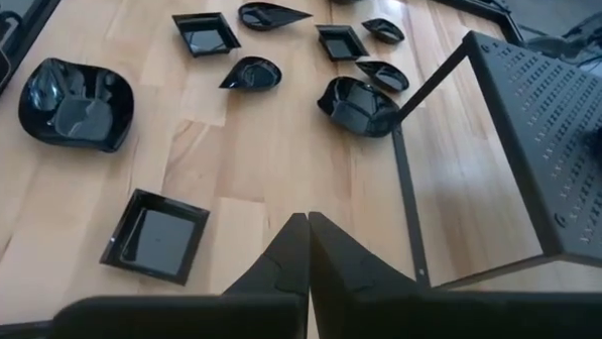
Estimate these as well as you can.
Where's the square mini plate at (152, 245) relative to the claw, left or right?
left
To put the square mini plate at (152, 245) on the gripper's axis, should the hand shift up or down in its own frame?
down
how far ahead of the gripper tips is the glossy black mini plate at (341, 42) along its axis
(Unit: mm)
395 mm
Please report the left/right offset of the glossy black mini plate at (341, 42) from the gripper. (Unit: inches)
3 in right
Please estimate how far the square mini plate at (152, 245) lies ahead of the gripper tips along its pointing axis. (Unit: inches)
5 in
